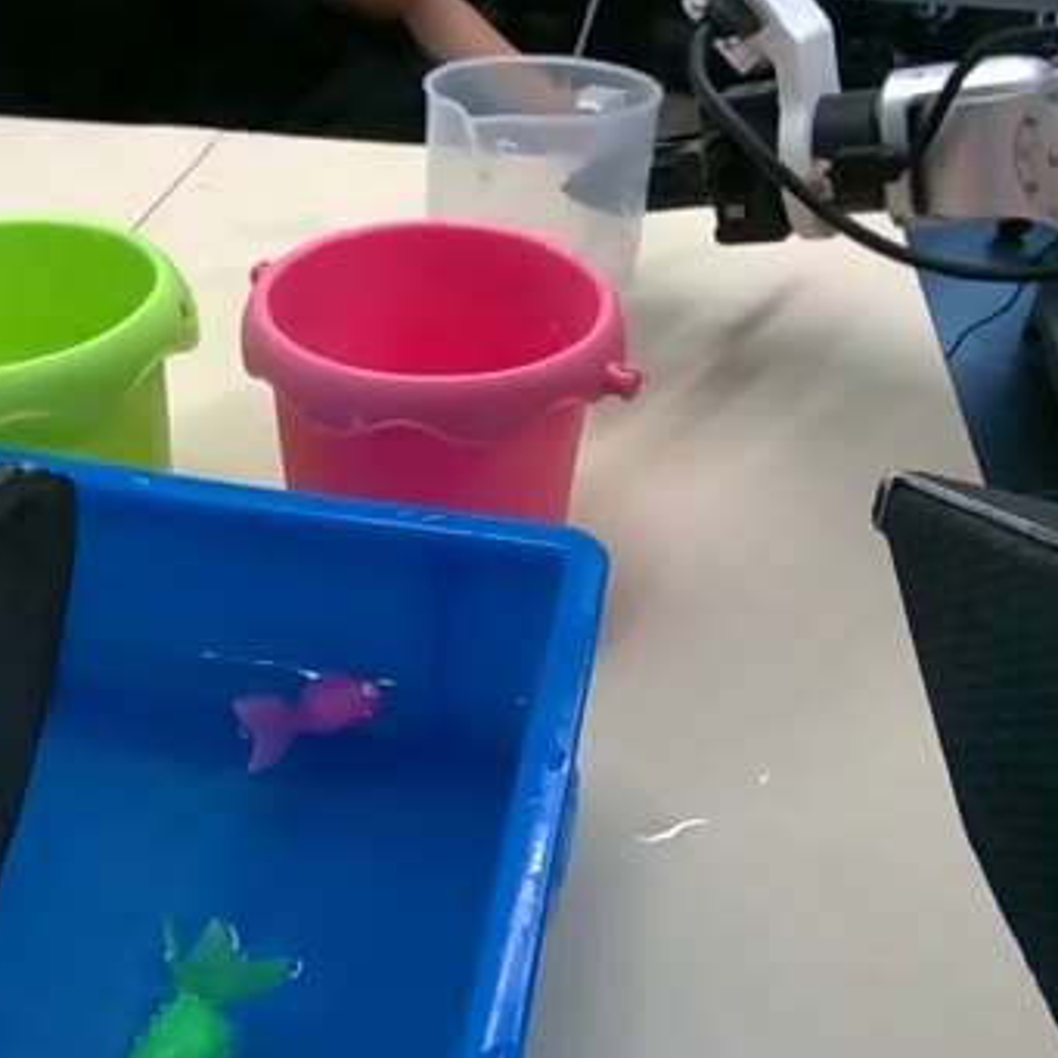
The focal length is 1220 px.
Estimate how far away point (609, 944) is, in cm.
28.4
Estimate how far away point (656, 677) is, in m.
0.364
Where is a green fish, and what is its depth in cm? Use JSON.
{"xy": [181, 1053], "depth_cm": 24.0}
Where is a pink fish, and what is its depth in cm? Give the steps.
Position in the image: (339, 702)
Opposite edges: (249, 735), (380, 697)
Span in pixels = sqrt((380 - 249)^2 + (735 - 697)^2) = 136 px
Physical span: about 3.7 cm
Distance = focal length * physical span / span in pixels = 1220 * 3.7 / 136 = 33.2 cm
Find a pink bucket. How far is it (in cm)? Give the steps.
Position in the image: (429, 395)
Opposite edges: (244, 339), (638, 387)
Span in pixels = sqrt((638 - 244)^2 + (387 - 339)^2) = 397 px
Physical span: about 11.4 cm
Distance = focal length * physical span / span in pixels = 1220 * 11.4 / 397 = 35.0 cm
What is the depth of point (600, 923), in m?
0.290
